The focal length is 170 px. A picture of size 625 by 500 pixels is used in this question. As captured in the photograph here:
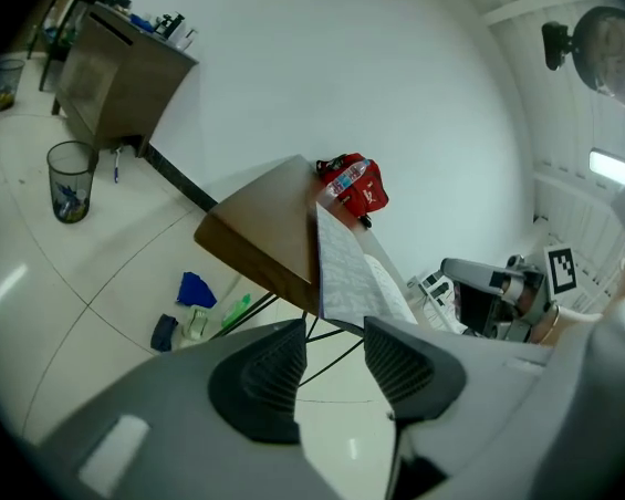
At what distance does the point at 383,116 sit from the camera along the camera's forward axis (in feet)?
2.48

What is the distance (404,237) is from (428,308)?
96.2cm

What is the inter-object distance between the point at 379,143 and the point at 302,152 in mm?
475

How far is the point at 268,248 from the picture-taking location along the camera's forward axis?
0.12m

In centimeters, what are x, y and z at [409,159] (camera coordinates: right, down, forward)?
(62.8, -59.1, 89.2)

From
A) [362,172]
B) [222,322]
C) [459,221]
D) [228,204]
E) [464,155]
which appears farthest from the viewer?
[459,221]

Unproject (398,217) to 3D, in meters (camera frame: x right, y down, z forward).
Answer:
(0.638, -0.240, 1.123)

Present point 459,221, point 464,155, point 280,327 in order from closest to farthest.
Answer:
point 280,327, point 464,155, point 459,221

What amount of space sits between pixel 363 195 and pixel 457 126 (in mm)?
932

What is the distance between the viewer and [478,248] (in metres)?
1.35

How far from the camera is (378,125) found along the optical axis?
78.7 cm

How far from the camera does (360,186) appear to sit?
2.573ft

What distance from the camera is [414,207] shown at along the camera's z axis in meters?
1.08

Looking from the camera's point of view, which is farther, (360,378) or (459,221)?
(459,221)

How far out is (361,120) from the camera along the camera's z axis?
2.549 ft

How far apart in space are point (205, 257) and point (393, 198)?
4.077ft

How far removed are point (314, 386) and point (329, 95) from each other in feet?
5.25

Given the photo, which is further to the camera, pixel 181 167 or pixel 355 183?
pixel 181 167

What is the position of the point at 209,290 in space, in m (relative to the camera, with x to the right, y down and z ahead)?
(-0.528, 0.209, 0.794)

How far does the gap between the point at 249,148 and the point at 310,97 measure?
1.482 ft

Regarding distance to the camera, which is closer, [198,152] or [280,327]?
[280,327]

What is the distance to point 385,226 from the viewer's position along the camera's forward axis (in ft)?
3.81

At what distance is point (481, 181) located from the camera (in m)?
0.94
